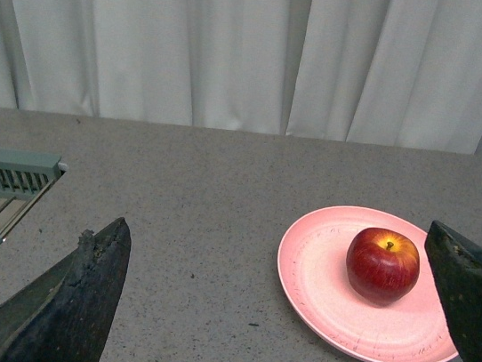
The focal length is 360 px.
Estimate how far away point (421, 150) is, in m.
0.732
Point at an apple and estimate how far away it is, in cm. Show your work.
Location: (381, 264)
Opposite edges: (365, 299), (398, 233)
Size in the image = sqrt((398 - 365)^2 + (299 - 233)^2) = 74 px
True size ≈ 8.3 cm
Depth = focal length * true size / size in the image = 360 * 8.3 / 74 = 40.4 cm
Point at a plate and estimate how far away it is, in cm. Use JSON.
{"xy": [322, 285], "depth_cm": 42.6}
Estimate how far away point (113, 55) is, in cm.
69.4
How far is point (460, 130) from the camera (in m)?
0.710
